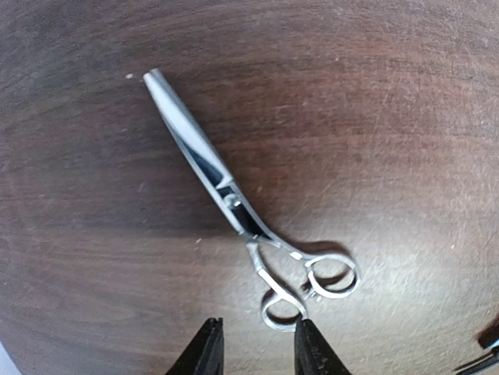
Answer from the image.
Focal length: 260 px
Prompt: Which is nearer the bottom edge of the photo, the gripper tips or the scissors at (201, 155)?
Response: the gripper tips

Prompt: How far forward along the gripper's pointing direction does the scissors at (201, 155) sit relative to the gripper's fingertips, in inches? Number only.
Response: 1.9

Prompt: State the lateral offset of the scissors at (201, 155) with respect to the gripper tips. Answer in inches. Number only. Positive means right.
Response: -1.0

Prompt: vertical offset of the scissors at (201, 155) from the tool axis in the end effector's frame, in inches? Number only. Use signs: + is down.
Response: -2.2

